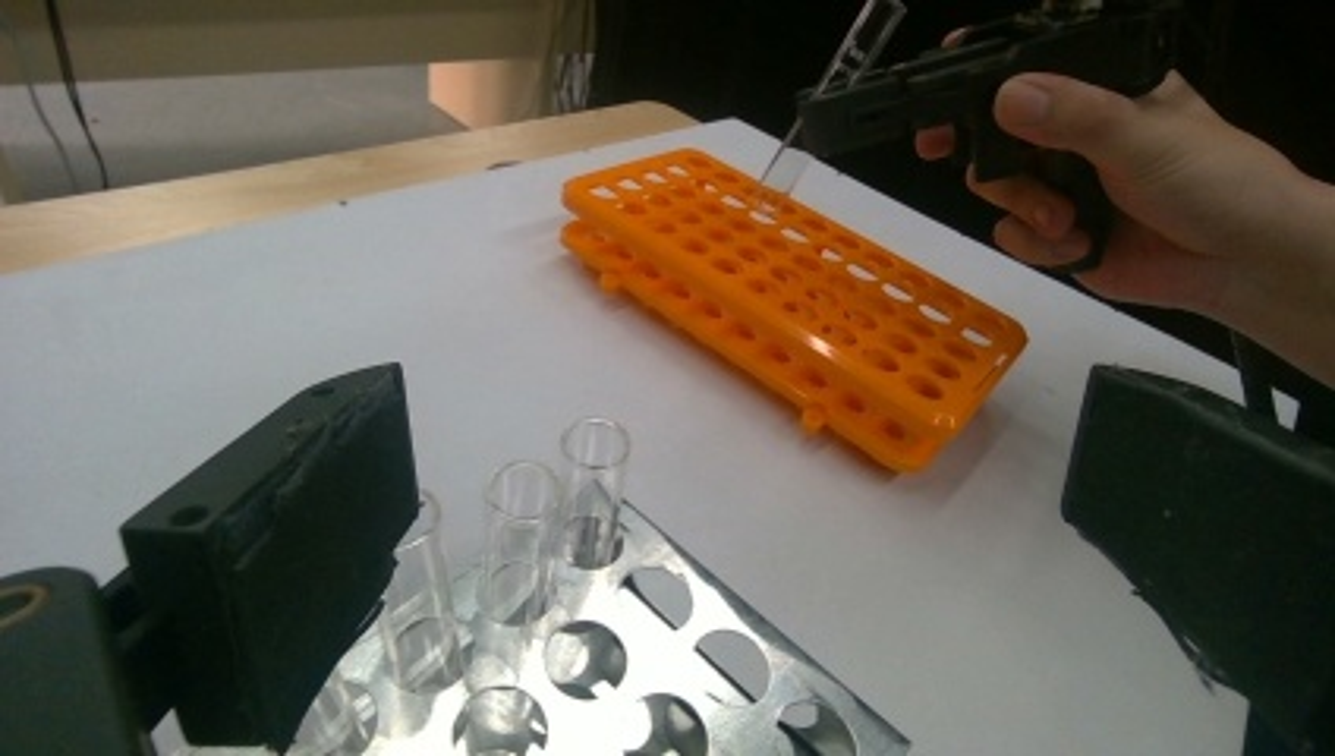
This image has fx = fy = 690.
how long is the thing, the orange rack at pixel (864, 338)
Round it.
24cm
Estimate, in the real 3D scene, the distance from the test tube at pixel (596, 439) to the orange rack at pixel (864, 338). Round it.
20cm
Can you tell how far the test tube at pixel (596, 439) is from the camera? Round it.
15cm
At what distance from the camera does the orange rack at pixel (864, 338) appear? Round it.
32cm
